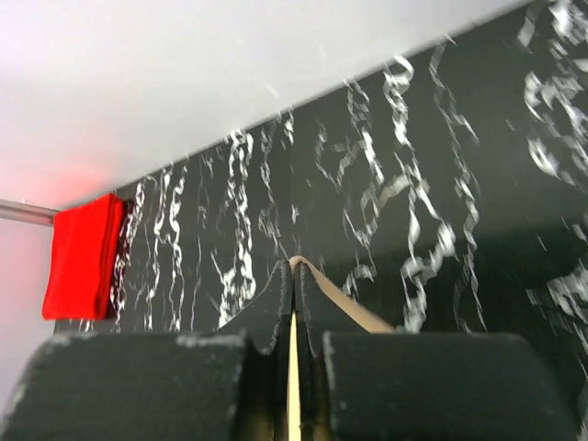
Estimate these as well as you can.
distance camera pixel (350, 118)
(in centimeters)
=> 37 centimeters
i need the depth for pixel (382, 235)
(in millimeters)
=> 321 millimeters
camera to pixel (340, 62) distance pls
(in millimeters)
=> 356 millimeters
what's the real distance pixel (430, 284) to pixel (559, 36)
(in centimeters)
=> 21 centimeters
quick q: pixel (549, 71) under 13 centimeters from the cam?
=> no
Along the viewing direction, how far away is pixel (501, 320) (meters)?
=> 0.25 meters
